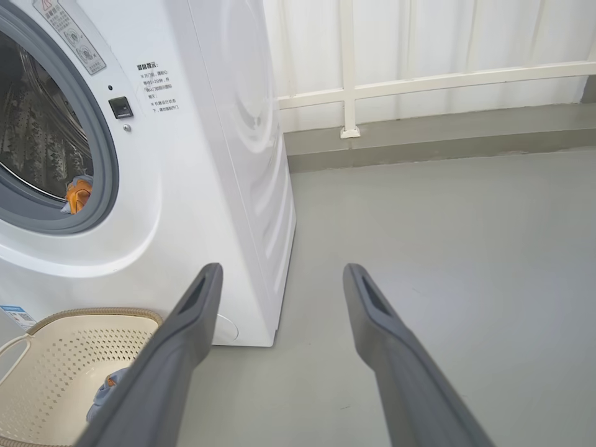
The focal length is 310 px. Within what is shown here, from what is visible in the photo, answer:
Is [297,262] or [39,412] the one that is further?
[297,262]

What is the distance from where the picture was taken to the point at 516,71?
95.2 centimetres

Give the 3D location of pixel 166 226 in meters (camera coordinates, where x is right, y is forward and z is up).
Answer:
(-0.169, 0.385, -0.005)

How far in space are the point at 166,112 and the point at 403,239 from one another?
0.607 metres

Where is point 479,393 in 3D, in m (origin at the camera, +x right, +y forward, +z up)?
(0.260, 0.453, -0.244)

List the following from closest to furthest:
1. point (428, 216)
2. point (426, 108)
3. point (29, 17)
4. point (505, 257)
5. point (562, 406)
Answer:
1. point (29, 17)
2. point (562, 406)
3. point (505, 257)
4. point (428, 216)
5. point (426, 108)

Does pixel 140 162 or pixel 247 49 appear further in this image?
pixel 247 49

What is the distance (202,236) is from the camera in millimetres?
390

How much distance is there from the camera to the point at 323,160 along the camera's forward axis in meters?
1.063

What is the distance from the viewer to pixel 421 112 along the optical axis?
46.59 inches

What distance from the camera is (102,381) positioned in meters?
0.543

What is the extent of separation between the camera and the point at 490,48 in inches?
37.89

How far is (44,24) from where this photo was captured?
0.267 meters

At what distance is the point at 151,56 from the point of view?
267 millimetres

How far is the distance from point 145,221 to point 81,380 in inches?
15.42

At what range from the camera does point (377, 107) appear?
1.179m

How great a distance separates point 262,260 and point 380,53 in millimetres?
848

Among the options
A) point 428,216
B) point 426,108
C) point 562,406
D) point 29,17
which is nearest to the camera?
point 29,17

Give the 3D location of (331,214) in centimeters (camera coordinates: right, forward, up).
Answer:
(9.4, 86.9, 2.4)

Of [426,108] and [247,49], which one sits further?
[426,108]

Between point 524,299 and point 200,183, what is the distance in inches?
23.30

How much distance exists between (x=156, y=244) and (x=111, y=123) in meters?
0.162

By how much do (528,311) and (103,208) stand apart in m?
0.698
